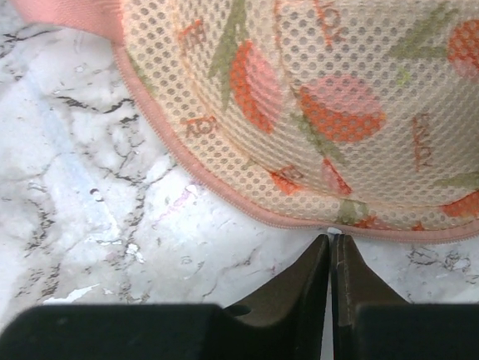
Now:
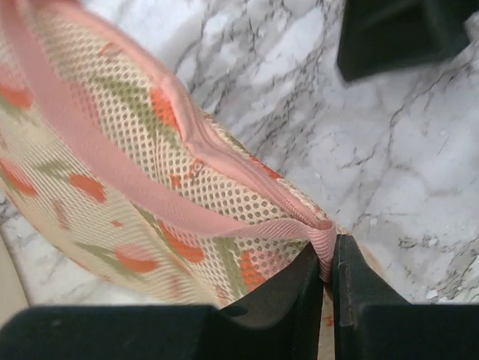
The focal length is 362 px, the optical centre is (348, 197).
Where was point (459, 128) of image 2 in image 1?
out of view
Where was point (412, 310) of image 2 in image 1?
on the gripper
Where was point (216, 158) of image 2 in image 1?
moved
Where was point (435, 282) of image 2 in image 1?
hidden
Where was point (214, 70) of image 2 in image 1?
out of view
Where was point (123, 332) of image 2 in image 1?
on the gripper
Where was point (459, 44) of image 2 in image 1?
moved
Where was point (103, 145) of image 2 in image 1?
out of view
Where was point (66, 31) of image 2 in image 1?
out of view
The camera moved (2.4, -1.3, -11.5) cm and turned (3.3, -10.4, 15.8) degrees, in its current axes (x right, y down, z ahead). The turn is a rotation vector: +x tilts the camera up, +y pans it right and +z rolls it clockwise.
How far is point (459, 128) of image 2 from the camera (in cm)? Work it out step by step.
In image 1: out of view, so can't triangulate
Depth by eye ≈ 26.6 cm
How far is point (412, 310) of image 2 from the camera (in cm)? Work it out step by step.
In image 1: it moves with the camera, so can't triangulate
Depth by eye ≈ 3.4 cm
